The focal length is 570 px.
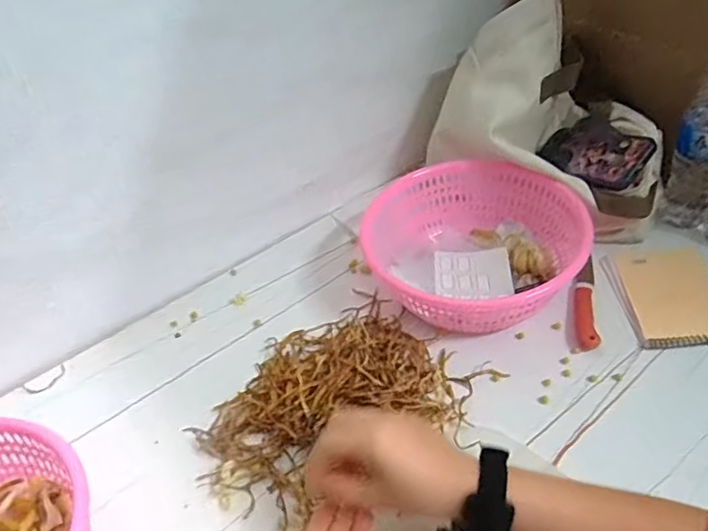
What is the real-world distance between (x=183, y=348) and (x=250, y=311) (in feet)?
0.287

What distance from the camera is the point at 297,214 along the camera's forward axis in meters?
0.785

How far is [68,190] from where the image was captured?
2.009 feet

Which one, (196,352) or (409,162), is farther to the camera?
(409,162)

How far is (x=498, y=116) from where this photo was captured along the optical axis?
2.287ft

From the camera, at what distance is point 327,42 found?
2.371 feet

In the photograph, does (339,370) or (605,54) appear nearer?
(339,370)

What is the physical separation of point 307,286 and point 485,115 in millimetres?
299

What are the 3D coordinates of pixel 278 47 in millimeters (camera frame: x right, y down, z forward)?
(-82, -242, 693)

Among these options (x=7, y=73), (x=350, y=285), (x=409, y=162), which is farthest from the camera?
(x=409, y=162)

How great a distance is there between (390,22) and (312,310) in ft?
1.226

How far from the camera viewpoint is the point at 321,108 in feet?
2.470

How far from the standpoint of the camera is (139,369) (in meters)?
0.668

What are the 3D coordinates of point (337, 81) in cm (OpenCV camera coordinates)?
(-1.7, -22.6, 75.0)

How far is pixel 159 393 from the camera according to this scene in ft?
2.116

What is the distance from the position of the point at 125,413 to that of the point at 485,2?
2.301 feet

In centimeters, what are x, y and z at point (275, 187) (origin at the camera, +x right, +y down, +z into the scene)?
(-9.6, -9.6, 75.7)

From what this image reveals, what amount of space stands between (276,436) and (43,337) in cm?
30.1

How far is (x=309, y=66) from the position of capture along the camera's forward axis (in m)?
0.723

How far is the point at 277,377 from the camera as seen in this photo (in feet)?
1.990

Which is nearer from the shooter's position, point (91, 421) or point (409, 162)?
point (91, 421)

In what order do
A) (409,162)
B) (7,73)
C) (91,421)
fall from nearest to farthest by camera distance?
(7,73) < (91,421) < (409,162)

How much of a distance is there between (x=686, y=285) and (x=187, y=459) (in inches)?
22.87
